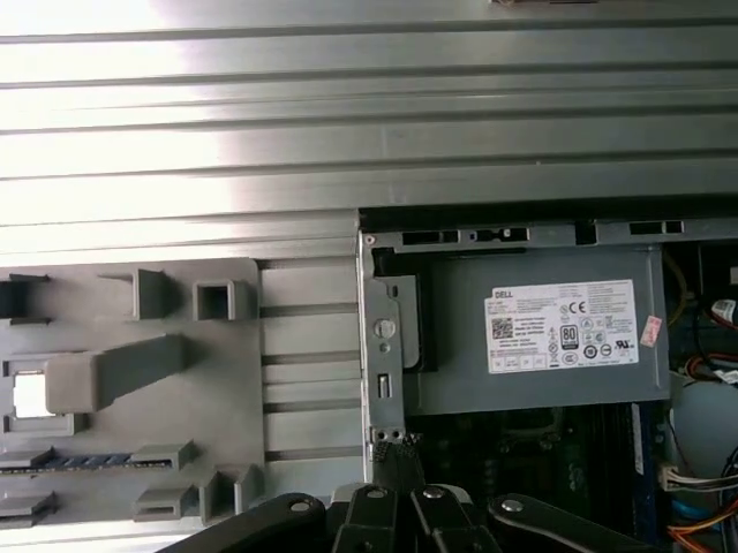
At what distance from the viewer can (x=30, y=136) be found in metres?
0.380

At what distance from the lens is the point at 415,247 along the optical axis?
0.218m

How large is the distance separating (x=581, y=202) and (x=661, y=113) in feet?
0.854

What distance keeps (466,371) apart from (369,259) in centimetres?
7.4

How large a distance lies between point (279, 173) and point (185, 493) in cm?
26.9

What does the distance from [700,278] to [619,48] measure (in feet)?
0.726

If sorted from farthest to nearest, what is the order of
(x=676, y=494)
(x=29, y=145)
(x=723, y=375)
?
(x=29, y=145), (x=676, y=494), (x=723, y=375)

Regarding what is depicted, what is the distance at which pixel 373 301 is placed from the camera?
8.36 inches

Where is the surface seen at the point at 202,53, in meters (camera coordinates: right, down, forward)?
(-0.141, -0.196, 0.386)

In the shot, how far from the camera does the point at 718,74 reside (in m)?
0.401

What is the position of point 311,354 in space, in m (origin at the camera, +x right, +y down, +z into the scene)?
(-0.047, 0.060, 0.384)

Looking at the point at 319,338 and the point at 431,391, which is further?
the point at 319,338

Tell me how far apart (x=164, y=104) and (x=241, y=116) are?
2.61 inches

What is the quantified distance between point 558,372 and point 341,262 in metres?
0.206

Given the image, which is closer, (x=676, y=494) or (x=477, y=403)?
(x=477, y=403)

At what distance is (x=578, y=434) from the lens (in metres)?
0.370

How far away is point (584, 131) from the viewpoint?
0.395 metres

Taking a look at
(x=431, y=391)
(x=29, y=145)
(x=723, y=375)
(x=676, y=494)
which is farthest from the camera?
(x=29, y=145)

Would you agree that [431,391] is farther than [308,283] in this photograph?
No

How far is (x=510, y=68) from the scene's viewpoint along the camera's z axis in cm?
39.4

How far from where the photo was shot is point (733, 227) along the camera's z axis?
0.224 m

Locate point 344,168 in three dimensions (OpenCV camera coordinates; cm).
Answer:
(-2.0, -9.7, 38.8)

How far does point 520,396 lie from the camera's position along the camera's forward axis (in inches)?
8.96
